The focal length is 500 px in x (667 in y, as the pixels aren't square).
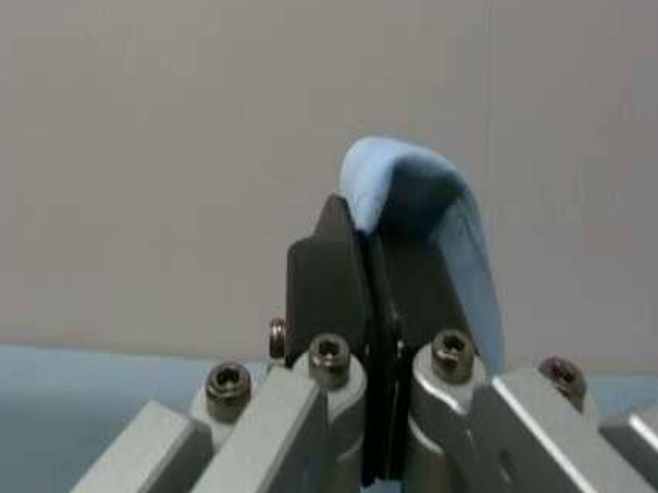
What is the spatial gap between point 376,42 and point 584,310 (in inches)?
15.89

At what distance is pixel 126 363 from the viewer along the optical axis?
71.0cm

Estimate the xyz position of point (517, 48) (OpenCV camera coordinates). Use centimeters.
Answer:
(25.8, -20.4, 69.6)

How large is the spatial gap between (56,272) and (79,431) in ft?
0.591

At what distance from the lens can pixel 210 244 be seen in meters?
0.722

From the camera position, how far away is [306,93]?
70.5cm

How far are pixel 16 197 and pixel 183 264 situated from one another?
26.7 cm

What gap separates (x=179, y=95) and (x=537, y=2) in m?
0.507

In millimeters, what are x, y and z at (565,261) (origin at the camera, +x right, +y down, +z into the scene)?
(328, 15, 714)

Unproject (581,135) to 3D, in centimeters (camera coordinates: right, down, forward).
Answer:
(34.6, -11.5, 70.3)

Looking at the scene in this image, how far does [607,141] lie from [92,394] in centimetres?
77.1

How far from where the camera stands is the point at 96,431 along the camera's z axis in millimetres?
704

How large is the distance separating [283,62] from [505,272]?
1.264 feet

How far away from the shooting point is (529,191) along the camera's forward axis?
0.711 meters

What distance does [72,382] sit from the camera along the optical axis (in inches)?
28.24

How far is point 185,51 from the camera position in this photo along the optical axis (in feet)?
2.314

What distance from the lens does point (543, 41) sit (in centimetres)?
69.4

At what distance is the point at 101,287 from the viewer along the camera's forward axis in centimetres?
73.2
